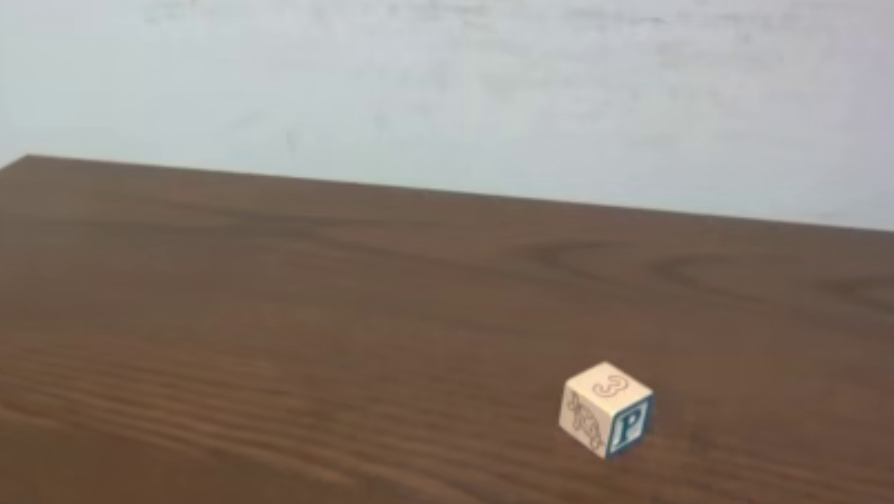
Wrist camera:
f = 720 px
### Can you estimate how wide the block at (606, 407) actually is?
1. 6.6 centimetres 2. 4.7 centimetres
2.

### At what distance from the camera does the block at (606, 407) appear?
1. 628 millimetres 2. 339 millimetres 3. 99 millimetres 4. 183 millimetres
2.

